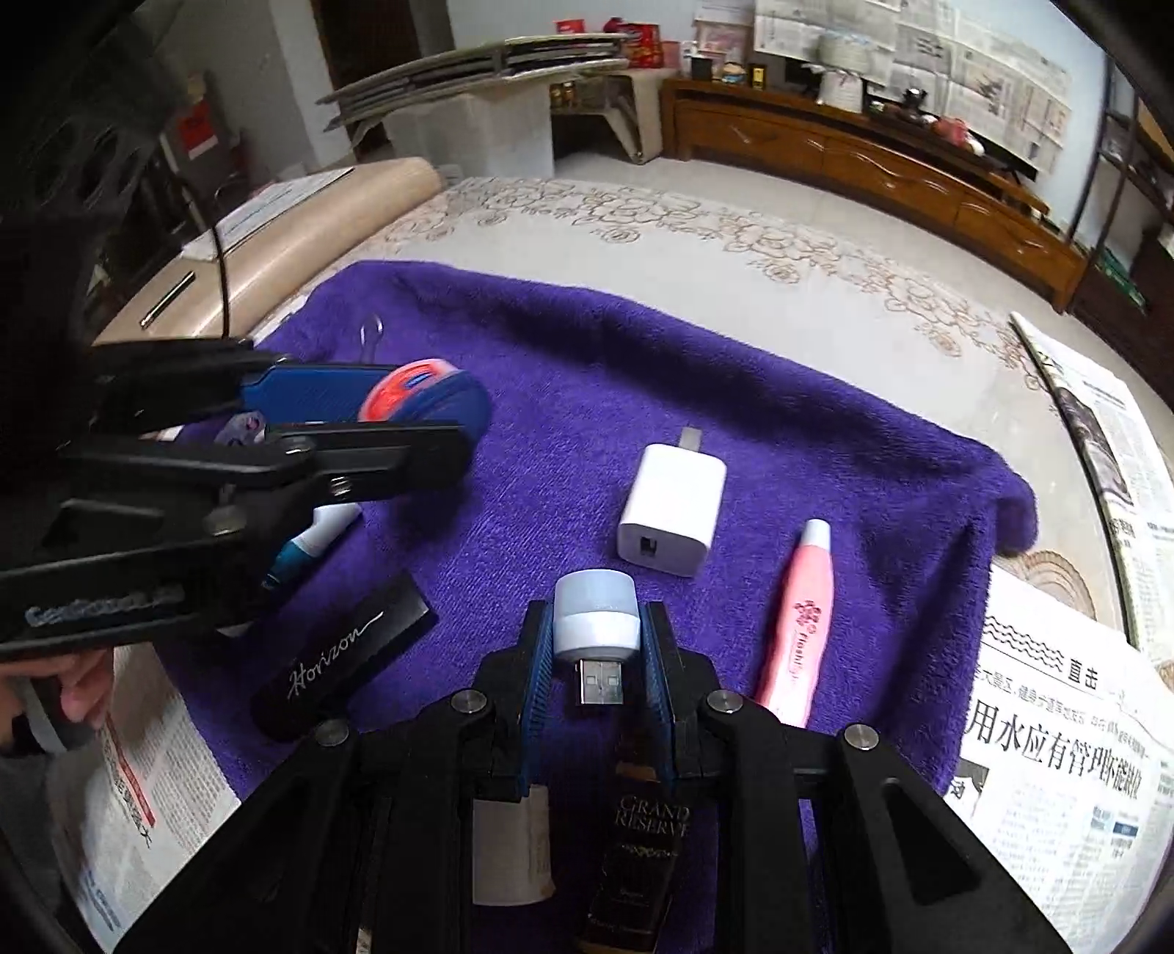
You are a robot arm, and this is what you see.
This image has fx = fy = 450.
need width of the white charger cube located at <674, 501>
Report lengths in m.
It measures about 0.025m.
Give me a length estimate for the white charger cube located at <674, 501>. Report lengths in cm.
About 3.7cm, I think.
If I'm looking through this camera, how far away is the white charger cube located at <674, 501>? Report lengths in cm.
That's 12.1cm.
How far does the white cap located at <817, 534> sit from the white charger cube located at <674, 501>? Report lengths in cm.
I'd say 5.0cm.
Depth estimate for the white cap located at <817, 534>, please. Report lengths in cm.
13.0cm.
